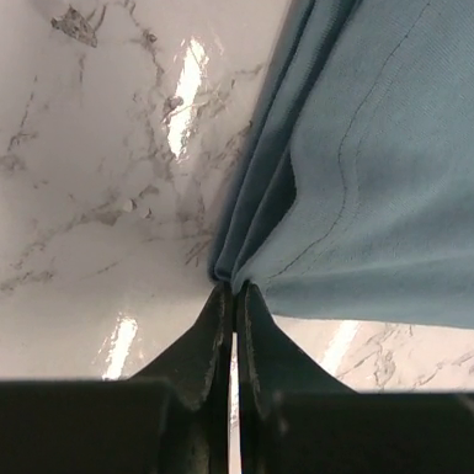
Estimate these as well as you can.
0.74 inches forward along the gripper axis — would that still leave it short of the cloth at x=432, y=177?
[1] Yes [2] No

1

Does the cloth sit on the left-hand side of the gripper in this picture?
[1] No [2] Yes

1

